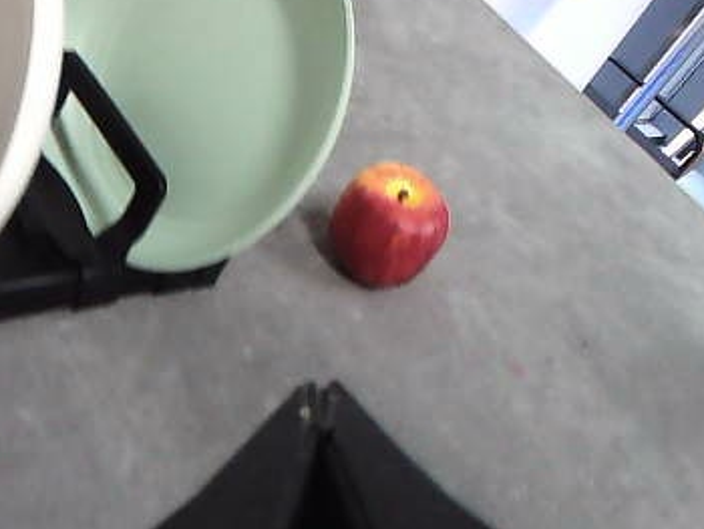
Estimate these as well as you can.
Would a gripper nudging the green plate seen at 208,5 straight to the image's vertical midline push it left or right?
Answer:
right
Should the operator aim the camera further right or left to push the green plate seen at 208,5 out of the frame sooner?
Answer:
right
